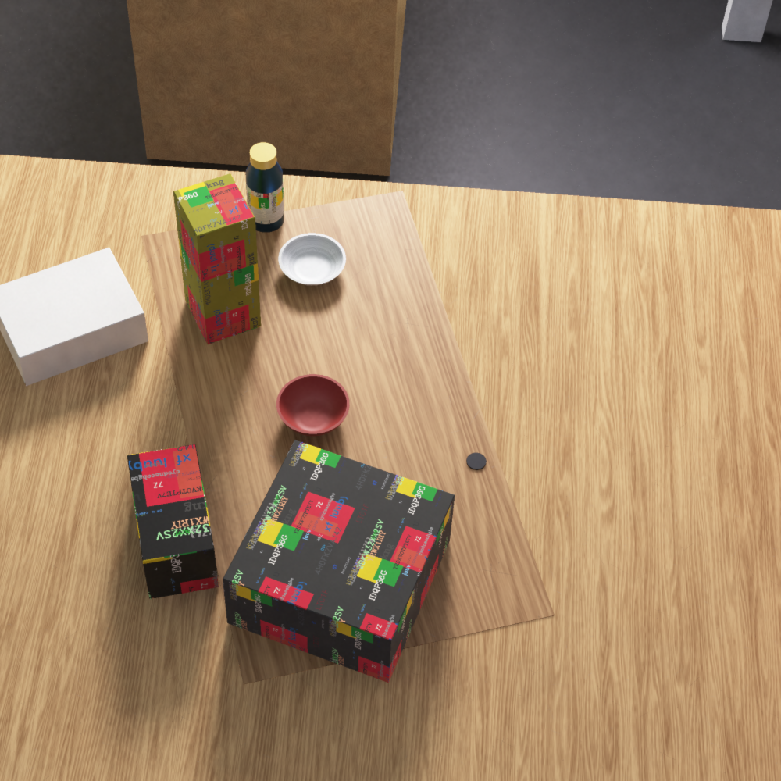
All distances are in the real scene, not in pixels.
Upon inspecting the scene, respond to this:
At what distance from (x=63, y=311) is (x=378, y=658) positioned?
533 mm

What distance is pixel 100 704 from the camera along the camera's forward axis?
5.138 feet

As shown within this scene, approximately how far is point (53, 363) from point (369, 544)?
1.432ft

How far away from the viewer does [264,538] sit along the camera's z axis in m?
1.575

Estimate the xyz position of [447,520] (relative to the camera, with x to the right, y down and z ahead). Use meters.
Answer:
(0.056, 0.128, 1.616)

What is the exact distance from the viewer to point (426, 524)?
1590mm

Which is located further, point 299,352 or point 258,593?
point 299,352

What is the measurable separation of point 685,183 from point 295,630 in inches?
69.20

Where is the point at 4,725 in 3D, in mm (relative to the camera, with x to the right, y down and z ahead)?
(-365, 316, 1551)

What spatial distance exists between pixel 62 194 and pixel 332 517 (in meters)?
0.605

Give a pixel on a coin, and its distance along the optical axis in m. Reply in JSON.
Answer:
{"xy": [476, 461], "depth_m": 1.740}

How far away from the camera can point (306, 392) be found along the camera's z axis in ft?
5.828

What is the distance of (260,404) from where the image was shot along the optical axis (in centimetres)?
177.7

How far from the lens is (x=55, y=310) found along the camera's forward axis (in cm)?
178.1

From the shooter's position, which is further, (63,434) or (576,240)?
(576,240)

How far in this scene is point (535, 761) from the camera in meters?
1.546

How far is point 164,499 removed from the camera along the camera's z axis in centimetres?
161.3
